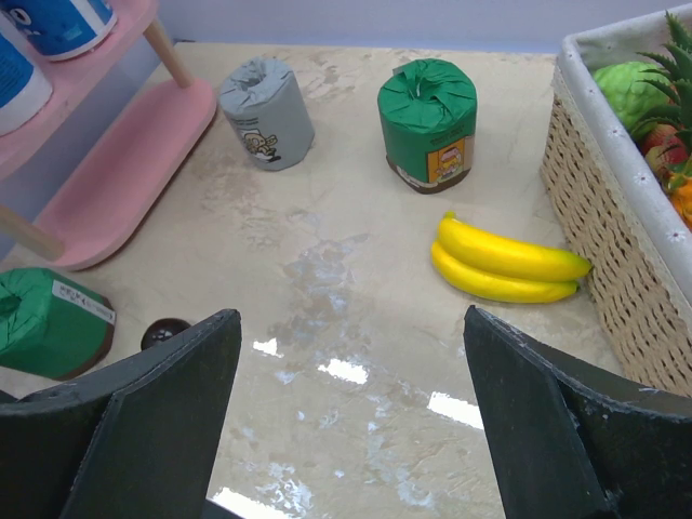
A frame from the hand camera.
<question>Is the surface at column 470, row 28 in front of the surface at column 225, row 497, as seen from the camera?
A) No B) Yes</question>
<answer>A)</answer>
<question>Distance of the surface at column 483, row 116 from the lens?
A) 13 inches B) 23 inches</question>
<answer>B)</answer>
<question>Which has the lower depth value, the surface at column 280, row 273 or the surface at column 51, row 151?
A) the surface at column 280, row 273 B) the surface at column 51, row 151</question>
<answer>A)</answer>
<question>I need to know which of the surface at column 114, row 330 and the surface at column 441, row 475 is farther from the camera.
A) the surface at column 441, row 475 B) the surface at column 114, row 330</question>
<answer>B)</answer>
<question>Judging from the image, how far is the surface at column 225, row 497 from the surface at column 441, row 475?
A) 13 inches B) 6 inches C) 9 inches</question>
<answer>C)</answer>
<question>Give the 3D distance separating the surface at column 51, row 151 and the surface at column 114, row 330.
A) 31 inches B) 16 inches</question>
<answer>B)</answer>
